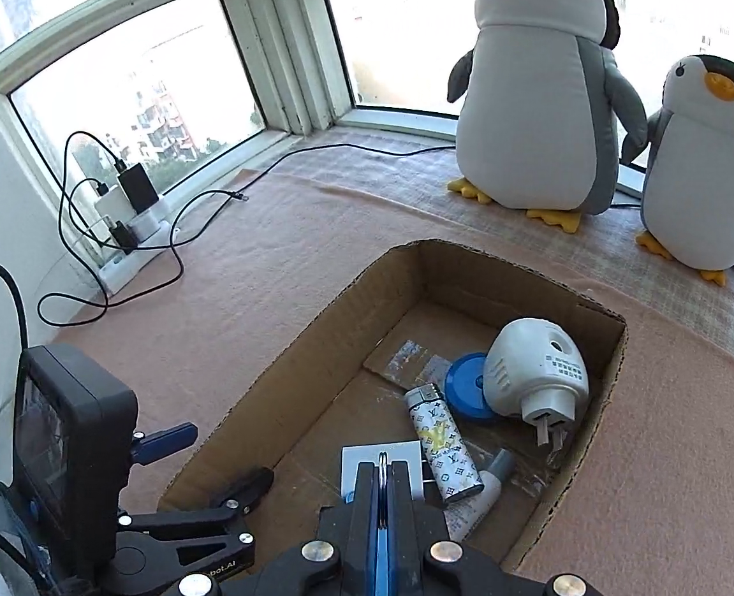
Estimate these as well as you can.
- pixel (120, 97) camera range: 44.2 centimeters.
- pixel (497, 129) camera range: 34.2 centimeters.
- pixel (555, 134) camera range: 30.8 centimeters.
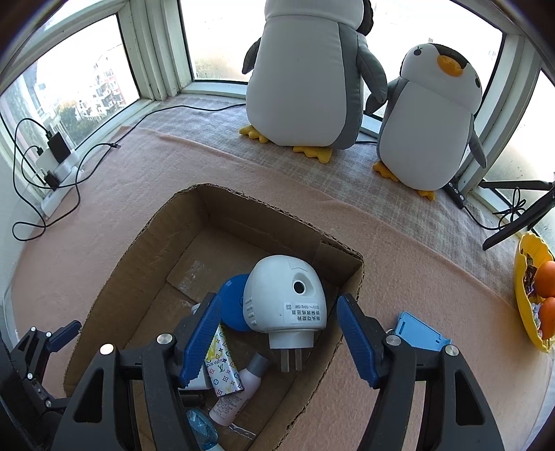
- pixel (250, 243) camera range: 21.0 centimeters.
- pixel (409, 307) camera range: 18.1 centimeters.
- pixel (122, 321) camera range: 15.0 centimeters.
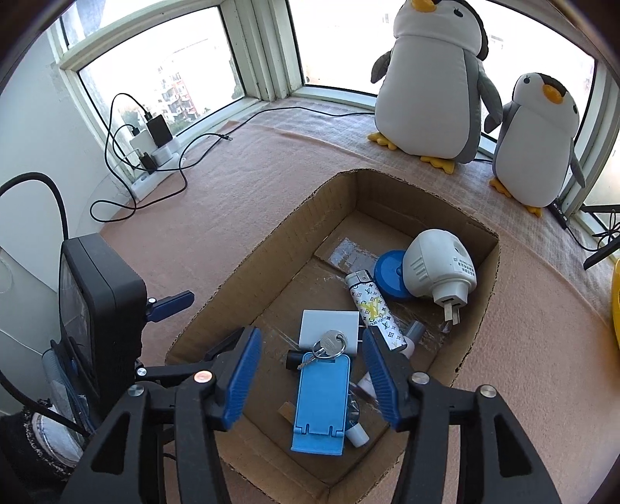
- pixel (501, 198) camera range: 25.9 centimeters.
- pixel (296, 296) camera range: 22.5 centimeters.
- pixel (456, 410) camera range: 6.0 centimeters.
